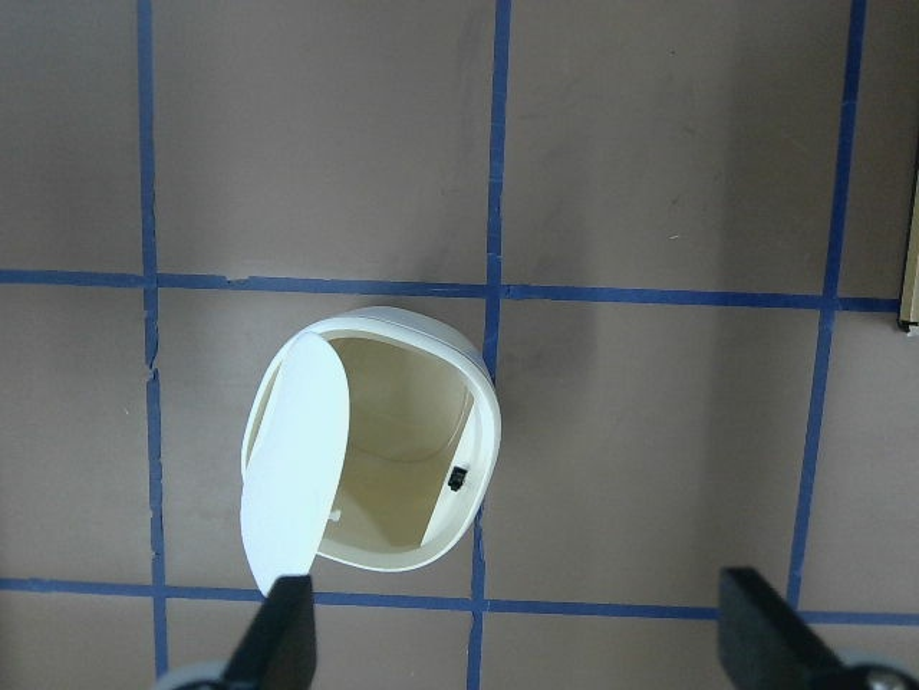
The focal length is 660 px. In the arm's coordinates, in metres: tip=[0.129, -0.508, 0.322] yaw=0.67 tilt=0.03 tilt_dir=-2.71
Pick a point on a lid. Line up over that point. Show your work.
Lid: pixel (292, 475)
Spot straight below the gripper: (496, 426)
Offset right in the picture ≈ -0.091 m
Offset up in the picture ≈ -0.009 m
Picture right, in the arm's axes = (cos(yaw), sin(yaw)) = (cos(0.67), sin(0.67)) = (0.784, 0.621)
Picture up, in the arm's axes = (-sin(yaw), cos(yaw)) = (-0.621, 0.784)
Move = offset right × picture right + offset up × picture up = -0.091 × (0.784, 0.621) + (-0.009) × (-0.621, 0.784) = (-0.066, -0.064) m
New position = tip + move = (0.129, -0.508) + (-0.066, -0.064) = (0.063, -0.572) m
Length of the move = √((-0.066)² + (-0.064)²) = 0.092 m
Lined up to begin with (within 0.02 m)? 0.092 ≥ 0.02, so no
